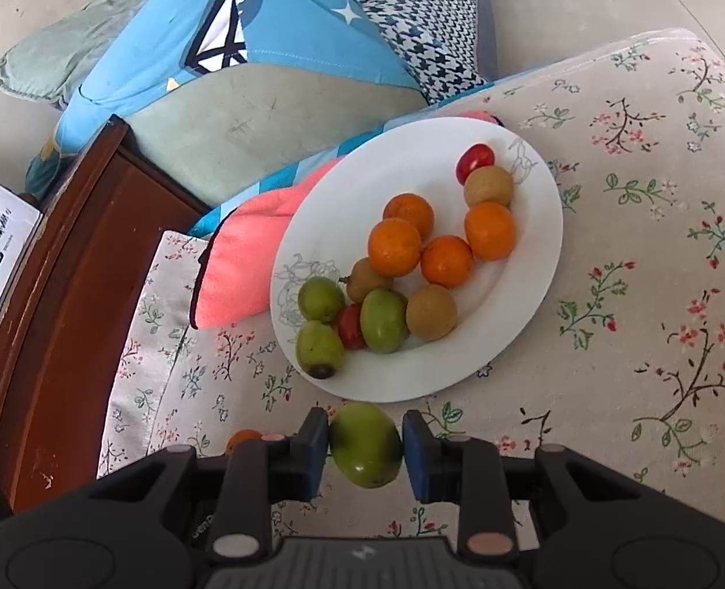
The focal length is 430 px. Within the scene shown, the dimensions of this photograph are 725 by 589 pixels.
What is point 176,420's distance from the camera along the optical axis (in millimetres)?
349

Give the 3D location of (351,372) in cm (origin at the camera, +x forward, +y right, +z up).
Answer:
(24.6, -0.6, -4.5)

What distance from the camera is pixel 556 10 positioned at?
854mm

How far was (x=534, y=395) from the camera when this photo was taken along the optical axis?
191mm

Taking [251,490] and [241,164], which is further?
[241,164]

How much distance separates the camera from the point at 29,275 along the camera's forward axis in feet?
1.063

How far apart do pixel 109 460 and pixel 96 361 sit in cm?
10.5

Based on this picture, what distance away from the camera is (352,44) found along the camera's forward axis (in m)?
0.331

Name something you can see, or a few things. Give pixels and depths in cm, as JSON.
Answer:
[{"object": "round white ceramic plate", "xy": [537, 253], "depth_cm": 21.4}, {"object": "oval green fruit", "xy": [367, 444], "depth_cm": 12.4}]

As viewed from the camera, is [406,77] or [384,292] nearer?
[384,292]

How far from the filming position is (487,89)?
32.5cm

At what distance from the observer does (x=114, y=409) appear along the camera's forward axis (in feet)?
1.217

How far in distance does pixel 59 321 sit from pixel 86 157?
181 mm

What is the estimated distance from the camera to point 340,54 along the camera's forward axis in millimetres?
336

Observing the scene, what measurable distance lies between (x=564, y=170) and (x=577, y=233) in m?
0.051

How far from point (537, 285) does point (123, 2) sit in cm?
104.4

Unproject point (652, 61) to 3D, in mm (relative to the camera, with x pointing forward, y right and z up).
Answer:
(234, 217, 179)

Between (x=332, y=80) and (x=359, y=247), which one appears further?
(x=332, y=80)
